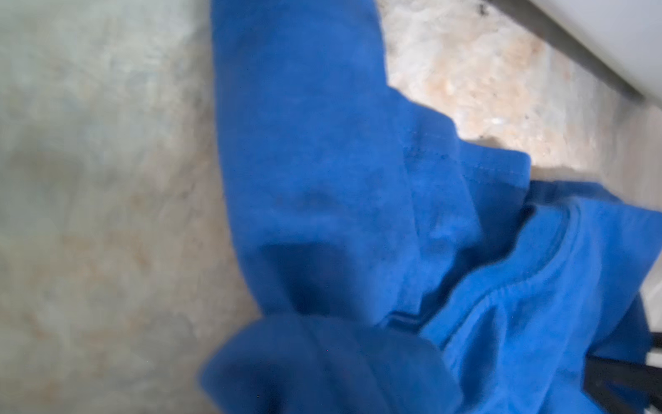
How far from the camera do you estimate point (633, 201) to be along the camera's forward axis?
0.727 ft

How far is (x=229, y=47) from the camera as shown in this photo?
7.5 centimetres

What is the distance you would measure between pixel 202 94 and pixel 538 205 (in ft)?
0.501

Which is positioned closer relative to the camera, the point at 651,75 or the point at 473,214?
the point at 473,214

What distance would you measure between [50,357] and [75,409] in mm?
15

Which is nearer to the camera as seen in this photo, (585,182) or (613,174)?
(585,182)

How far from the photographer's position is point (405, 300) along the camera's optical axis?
0.322ft

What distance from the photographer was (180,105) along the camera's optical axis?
7.7 cm

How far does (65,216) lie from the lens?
68 mm

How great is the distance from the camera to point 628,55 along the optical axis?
0.453 feet

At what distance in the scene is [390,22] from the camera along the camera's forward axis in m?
0.107

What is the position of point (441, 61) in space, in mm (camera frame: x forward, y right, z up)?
(120, 47, 57)

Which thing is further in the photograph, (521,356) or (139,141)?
(521,356)

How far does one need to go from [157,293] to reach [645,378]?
0.771 ft

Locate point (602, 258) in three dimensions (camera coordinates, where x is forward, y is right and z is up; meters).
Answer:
(0.164, 0.160, -0.028)

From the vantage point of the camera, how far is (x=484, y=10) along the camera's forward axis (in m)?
0.130

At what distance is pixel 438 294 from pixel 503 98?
3.84 inches

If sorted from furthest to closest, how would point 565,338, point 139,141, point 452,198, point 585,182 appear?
point 585,182 > point 565,338 > point 452,198 > point 139,141

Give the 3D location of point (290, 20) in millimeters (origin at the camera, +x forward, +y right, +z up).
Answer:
(74, -11, 46)

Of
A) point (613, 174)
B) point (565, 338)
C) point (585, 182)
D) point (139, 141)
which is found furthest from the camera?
point (613, 174)

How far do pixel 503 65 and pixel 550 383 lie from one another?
0.159 metres

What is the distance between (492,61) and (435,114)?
51 millimetres

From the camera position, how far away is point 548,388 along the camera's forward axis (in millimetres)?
148
